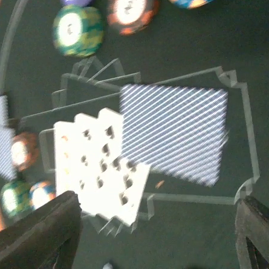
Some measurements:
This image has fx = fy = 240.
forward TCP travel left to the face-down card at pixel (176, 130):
81 mm
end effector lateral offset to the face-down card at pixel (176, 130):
Right 11 mm
